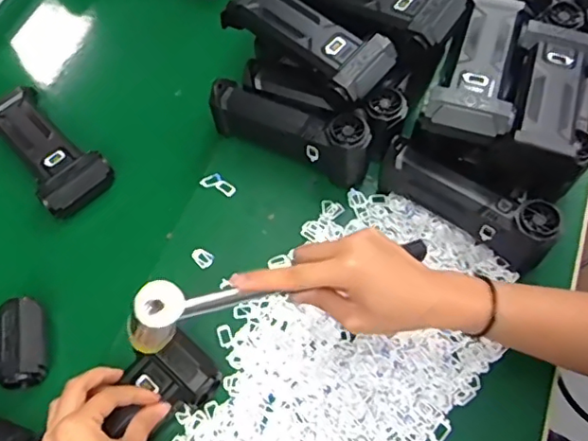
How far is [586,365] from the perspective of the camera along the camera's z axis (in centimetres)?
42.6

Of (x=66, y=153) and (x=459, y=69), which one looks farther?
(x=66, y=153)

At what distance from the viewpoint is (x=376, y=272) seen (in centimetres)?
38.3

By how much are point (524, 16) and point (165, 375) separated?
438mm

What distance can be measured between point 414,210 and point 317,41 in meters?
0.178

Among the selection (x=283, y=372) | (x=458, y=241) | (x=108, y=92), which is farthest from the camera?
(x=108, y=92)

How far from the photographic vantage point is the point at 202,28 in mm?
715

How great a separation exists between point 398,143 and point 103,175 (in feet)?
0.928

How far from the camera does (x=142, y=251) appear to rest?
80.3 centimetres

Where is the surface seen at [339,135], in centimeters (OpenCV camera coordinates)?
(4.0, -7.4, 49.6)

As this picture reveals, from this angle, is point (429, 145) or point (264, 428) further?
point (429, 145)

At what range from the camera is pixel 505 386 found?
461mm

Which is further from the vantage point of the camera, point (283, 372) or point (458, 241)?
point (458, 241)

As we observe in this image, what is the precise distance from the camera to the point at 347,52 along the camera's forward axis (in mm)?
496

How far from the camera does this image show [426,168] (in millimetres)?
495

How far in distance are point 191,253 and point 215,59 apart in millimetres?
313

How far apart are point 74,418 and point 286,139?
0.295 meters

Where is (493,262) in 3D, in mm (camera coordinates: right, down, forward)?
(176, 37, 503)

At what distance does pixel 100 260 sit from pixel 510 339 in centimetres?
57.4

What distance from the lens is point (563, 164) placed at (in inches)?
17.48

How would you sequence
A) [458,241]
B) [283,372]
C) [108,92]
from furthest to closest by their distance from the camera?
[108,92], [458,241], [283,372]

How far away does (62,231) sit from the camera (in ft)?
2.522

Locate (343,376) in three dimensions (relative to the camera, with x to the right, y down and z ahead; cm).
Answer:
(4.0, 12.7, 46.1)
